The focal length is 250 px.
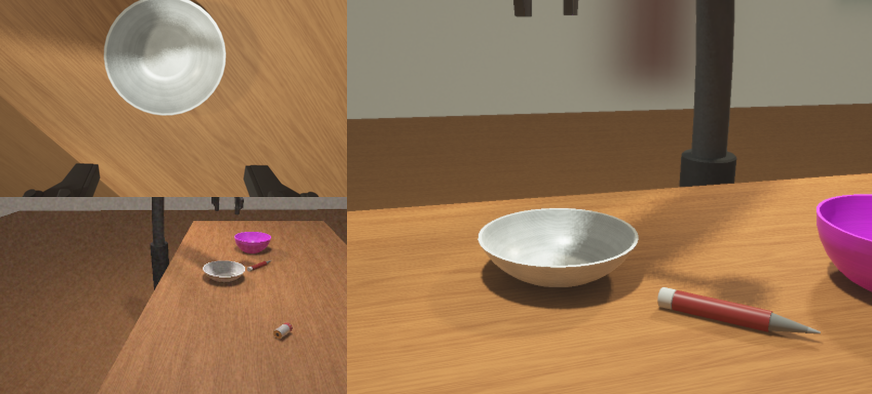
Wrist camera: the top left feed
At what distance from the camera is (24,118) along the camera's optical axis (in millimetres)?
1177

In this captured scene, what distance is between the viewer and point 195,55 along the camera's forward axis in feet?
1.156

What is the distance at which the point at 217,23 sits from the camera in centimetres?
34.0

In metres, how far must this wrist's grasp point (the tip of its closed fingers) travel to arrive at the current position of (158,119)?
0.265

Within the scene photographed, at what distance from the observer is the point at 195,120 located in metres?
0.398

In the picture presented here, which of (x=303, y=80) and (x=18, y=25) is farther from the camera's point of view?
(x=303, y=80)

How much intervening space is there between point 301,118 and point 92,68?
333 mm

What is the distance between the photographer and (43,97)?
1.252 ft

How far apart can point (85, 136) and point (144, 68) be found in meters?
0.153

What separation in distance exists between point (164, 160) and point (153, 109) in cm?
12.0

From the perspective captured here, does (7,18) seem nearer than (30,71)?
Yes

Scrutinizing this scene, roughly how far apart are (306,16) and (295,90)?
0.107 meters

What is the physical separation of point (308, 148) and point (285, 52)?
0.176m

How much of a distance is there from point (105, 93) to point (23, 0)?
0.528ft

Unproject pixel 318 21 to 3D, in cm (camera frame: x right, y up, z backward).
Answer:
(19.7, 10.4, -34.0)

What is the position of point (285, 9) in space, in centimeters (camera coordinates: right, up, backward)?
(14.9, 11.9, -33.3)

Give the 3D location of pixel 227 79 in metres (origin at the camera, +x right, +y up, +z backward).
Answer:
(0.080, 0.028, -0.372)

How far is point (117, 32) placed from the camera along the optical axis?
31.6cm

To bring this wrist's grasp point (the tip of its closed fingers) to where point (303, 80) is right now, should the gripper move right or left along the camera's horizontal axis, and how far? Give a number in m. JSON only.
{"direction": "right", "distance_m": 0.195}

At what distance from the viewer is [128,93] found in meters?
0.345

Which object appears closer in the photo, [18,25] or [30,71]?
[18,25]

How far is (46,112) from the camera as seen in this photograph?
0.391 meters

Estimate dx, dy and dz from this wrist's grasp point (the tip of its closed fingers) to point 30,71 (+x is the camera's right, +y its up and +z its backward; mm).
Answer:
(-208, 78, -232)

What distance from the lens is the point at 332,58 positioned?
36.0 cm
